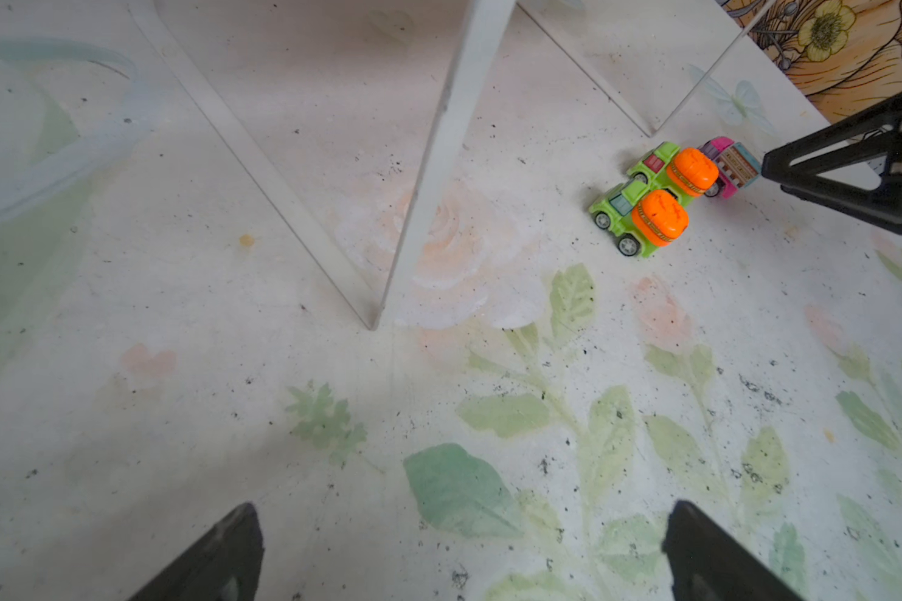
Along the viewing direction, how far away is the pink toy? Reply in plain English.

The depth is 31.0 centimeters.

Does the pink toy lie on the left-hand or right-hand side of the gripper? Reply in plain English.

My answer: right.

